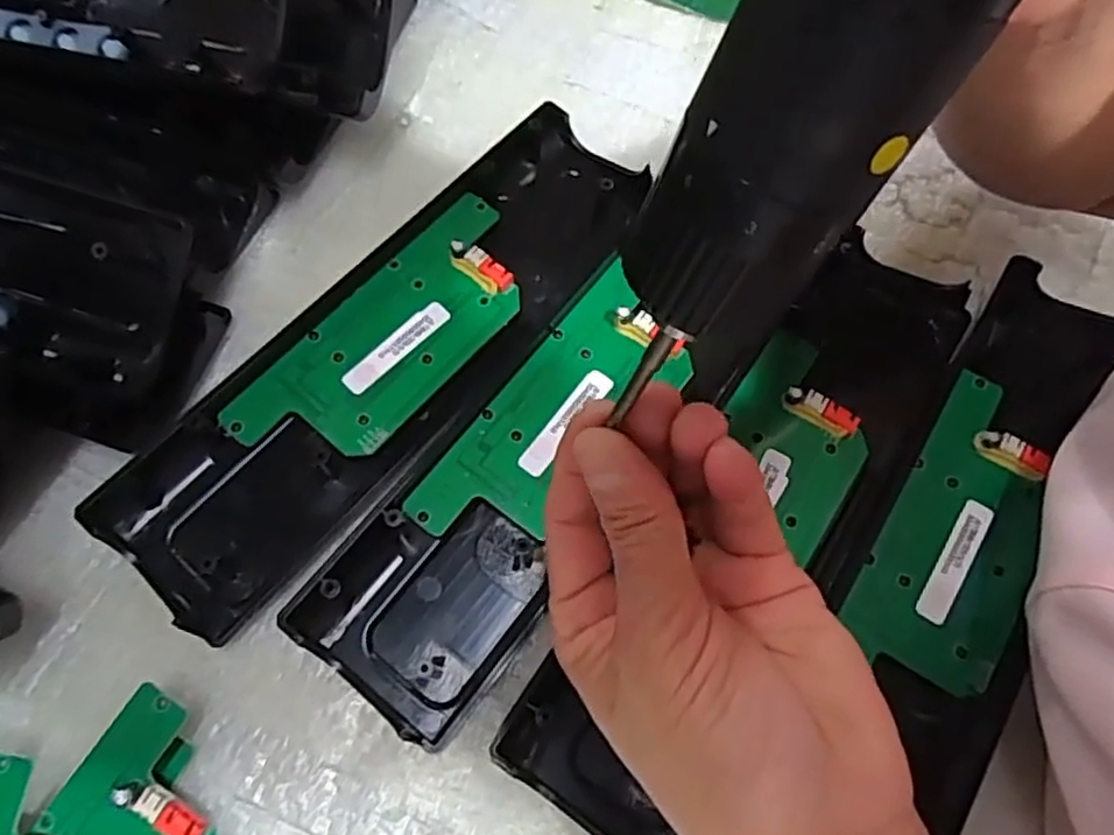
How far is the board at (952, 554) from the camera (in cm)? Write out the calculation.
Opposite edges: (1001, 389), (867, 658)
True size ≈ 10.9 cm
Size in pixels = √((1001 - 867)² + (658 - 389)²) = 301 px
Focal length ≈ 730 px
Depth = focal length × true size / size in pixels = 730 × 10.9 / 301 = 26.4 cm
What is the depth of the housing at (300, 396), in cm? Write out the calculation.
Opposite edges: (158, 596), (649, 170)
True size ≈ 25.7 cm
Size in pixels = √((649 - 158)² + (596 - 170)²) = 650 px
Depth = focal length × true size / size in pixels = 730 × 25.7 / 650 = 28.9 cm
